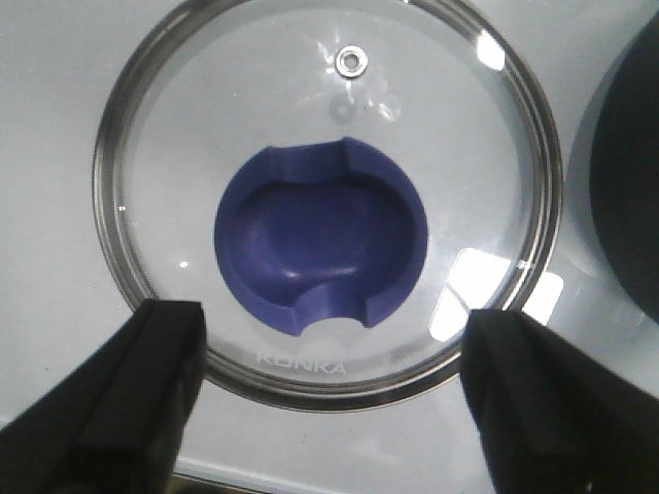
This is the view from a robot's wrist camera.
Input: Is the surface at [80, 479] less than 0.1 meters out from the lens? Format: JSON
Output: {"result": true}
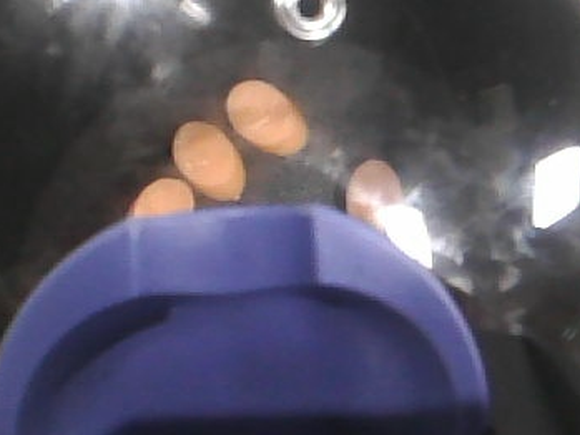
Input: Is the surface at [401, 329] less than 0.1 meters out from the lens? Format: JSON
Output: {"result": true}
